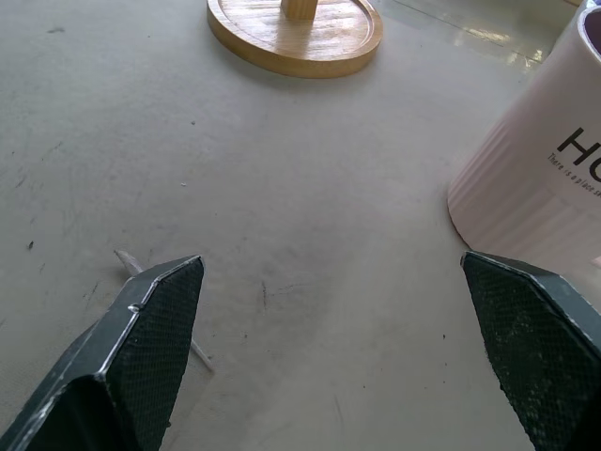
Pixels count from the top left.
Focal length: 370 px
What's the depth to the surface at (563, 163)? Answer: 13.8 centimeters
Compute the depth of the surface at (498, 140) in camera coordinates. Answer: 16.9 centimeters
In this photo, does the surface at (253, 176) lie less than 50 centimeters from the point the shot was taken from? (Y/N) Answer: Y
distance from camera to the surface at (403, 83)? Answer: 26.4 centimeters
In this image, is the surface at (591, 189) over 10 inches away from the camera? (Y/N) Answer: N
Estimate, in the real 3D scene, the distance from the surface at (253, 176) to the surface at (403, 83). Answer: 14.4 centimeters
